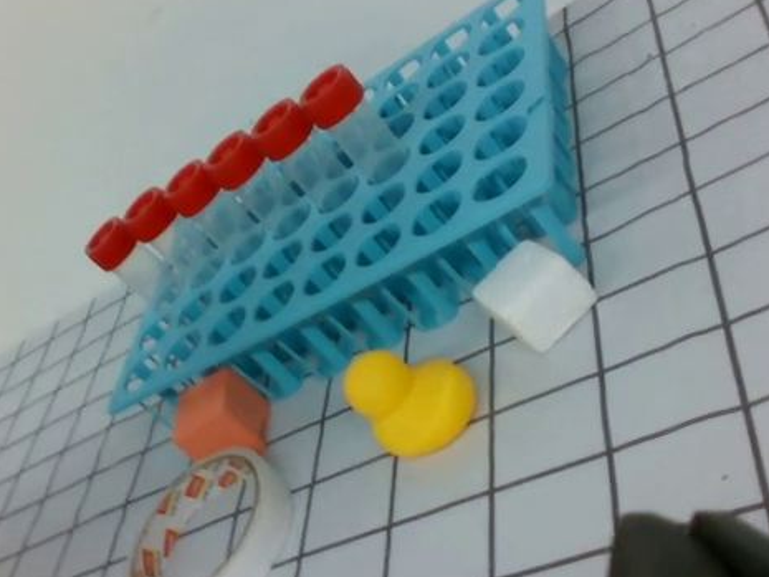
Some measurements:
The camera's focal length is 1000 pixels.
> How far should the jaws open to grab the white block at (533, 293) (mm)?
39 millimetres.
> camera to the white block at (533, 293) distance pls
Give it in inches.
16.0 inches.
